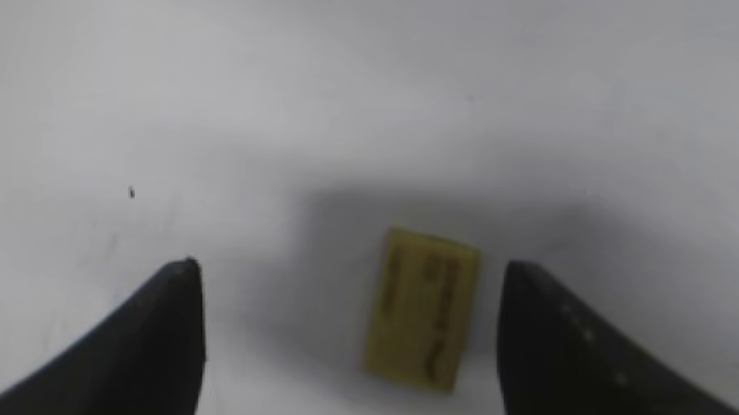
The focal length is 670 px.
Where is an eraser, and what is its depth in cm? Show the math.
Position in the image: (423, 309)
Edge pixels: (406, 386), (437, 236)
Size in the image = √((437 − 406)² + (386 − 236)²) = 153 px
Actual size ≈ 3.5 cm
Distance from the camera = focal length × actual size ÷ size in the image = 670 × 3.5 ÷ 153 = 15.3 cm
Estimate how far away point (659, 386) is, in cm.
7.9
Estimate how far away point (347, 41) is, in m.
0.167
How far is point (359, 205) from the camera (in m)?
0.165
